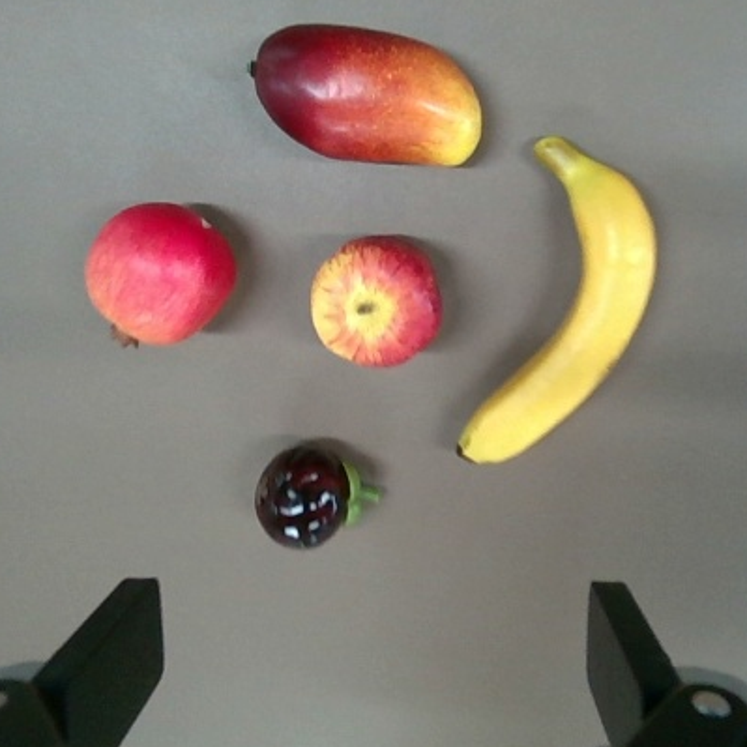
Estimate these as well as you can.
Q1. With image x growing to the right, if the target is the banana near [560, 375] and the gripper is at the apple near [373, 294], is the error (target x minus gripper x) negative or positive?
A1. positive

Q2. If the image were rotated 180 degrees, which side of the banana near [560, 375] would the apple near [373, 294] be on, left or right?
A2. right

